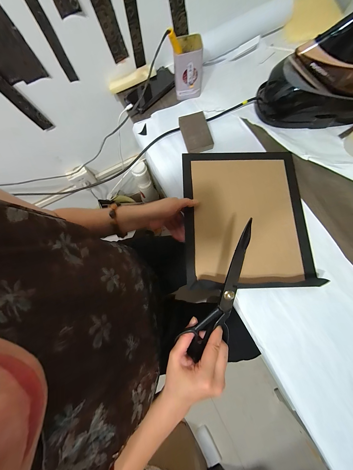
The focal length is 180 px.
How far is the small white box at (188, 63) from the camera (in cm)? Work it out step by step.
Endpoints: (187, 35), (190, 99)
Real size ≈ 17.6 cm
Apparent size = √((190 - 187)² + (99 - 35)²) = 64 px
Depth = focal length · real size / apparent size = 180 · 17.6 / 64 = 49.5 cm
